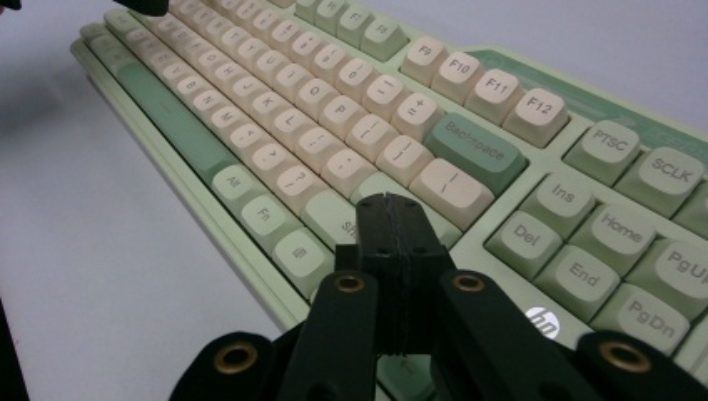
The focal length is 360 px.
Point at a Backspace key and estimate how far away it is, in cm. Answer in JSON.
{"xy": [475, 151], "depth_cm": 13.5}
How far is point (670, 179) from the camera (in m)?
0.11
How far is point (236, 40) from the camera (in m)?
0.20
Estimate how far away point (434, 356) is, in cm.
7.3
